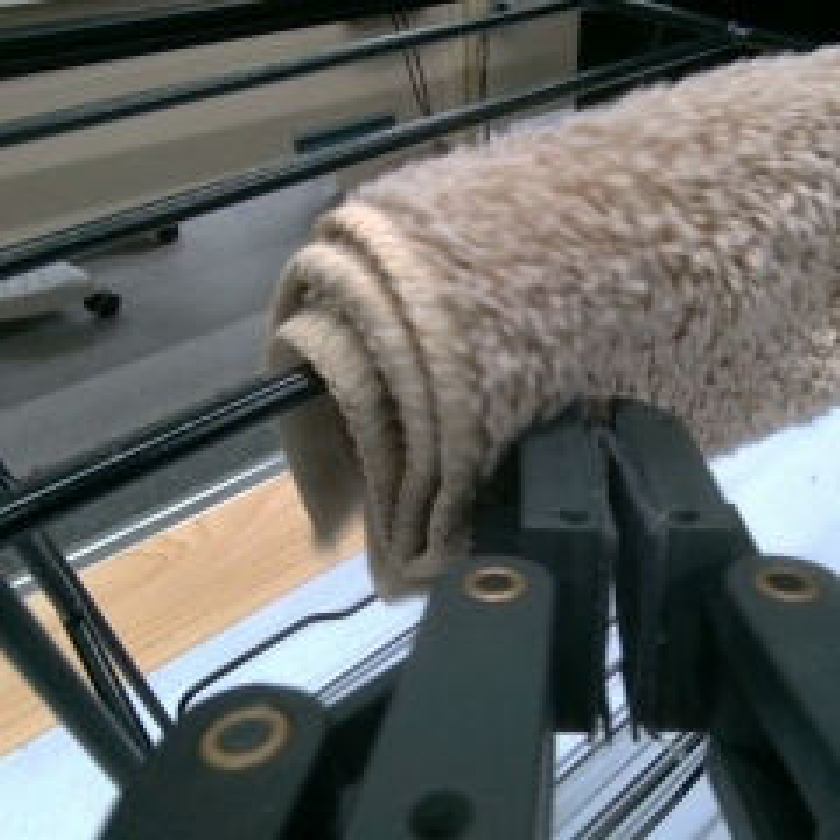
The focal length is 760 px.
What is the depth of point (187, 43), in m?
0.84
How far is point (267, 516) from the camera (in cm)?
44.1
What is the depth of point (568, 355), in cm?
9.6
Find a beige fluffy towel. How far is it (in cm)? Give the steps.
Pixel: (638, 253)
Endpoints: (560, 125), (684, 419)
Apparent size = sqrt((684 - 560)^2 + (419 - 125)^2) = 319 px
Physical size ≈ 4.7 cm
Distance = focal length * physical size / apparent size = 760 * 4.7 / 319 = 11.2 cm
